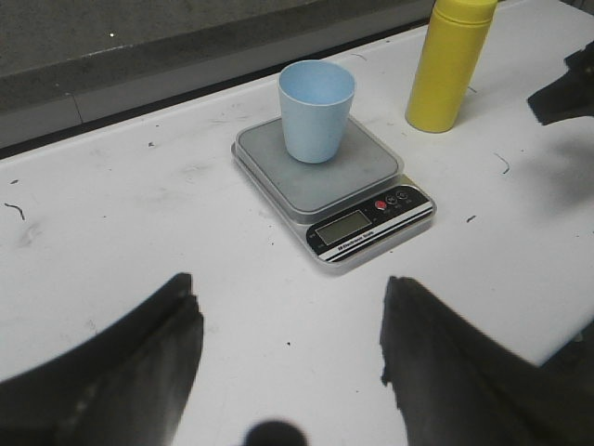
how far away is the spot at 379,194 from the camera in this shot around 47.3 cm
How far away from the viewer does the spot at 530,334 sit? around 39.6 cm
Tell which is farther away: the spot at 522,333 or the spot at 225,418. the spot at 522,333
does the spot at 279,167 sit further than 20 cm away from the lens yes
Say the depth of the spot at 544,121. around 41.4 cm
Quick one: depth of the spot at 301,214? around 43.2 cm
